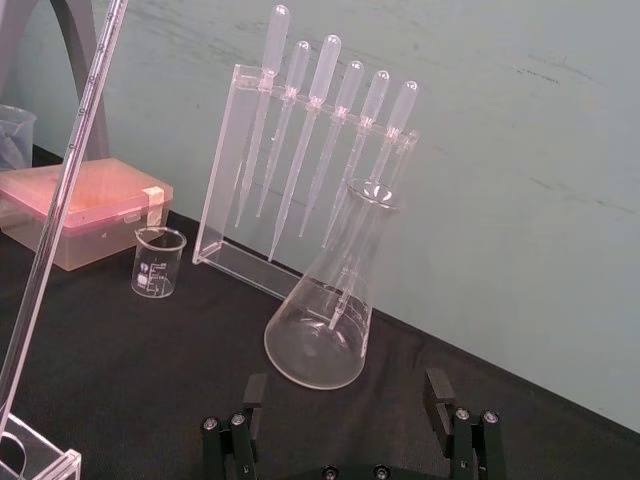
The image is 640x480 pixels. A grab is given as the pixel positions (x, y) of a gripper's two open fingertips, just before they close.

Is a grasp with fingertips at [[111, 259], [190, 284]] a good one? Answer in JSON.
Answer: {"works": true}

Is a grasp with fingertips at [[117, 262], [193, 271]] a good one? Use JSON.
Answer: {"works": true}

